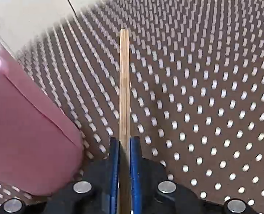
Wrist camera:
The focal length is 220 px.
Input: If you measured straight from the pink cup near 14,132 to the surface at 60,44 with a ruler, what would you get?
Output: approx. 0.197m
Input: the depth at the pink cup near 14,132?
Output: approx. 0.109m
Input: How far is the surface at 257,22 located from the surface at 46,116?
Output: approx. 0.224m
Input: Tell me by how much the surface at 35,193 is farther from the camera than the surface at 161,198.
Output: approx. 0.081m
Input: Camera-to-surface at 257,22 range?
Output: approx. 0.204m
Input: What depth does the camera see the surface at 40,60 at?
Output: approx. 0.271m
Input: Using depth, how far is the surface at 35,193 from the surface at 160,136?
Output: approx. 0.108m
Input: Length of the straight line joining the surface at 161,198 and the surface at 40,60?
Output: approx. 0.253m
